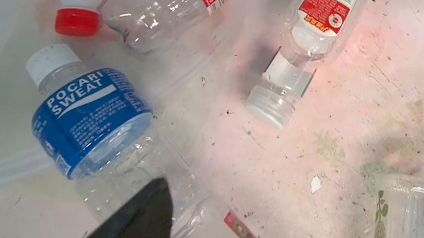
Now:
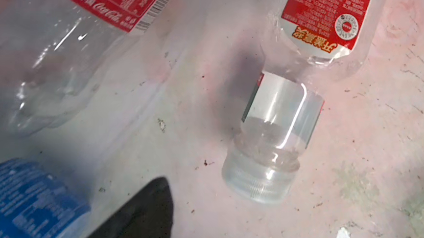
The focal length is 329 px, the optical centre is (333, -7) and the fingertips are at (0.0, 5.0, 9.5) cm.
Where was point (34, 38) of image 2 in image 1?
out of view
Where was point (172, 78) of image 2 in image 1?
[215, 53]
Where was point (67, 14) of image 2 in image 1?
out of view
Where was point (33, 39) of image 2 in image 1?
out of view
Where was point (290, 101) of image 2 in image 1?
[291, 76]
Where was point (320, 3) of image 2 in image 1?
[321, 5]
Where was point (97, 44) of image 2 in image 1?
[184, 14]
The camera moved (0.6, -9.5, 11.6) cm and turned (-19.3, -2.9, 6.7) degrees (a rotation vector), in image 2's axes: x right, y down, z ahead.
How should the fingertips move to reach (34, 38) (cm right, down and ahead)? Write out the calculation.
In image 1: out of view, so can't triangulate
Depth: about 16.2 cm
Right of the camera: about -14.7 cm
Down from the camera: about 2.0 cm
From the fingertips = (right, down, depth) - fingertips = (-14.7, 2.0, 16.2) - (0.0, 5.0, 9.5) = (-14.7, -3.0, 6.7) cm
Between the fingers? no
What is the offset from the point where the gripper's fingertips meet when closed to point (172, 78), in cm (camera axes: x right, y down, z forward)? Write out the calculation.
In image 1: (215, 53)
Lens distortion: small
Without the rotation = (215, 53) rotated by (19.3, 2.9, -6.7) degrees = (236, -47)
Parallax in y = -47 - 78 = -125 px
Pixels from centre = -47 - (-7) = -40 px
Depth = (focal length * move down - pixels from centre * move ahead) / parallax = (329 * (-9.5) - (-40) * 11.6) / (-125) = (-3125.5 - (-464)) / (-125) = -2661.5 / (-125) = 21.3 cm
Right of the camera: about -10.4 cm
Down from the camera: about 5.1 cm
From the fingertips = (right, down, depth) - fingertips = (-10.4, 5.1, 21.3) - (0.0, 5.0, 9.5) = (-10.4, 0.1, 11.8) cm
Between the fingers? no
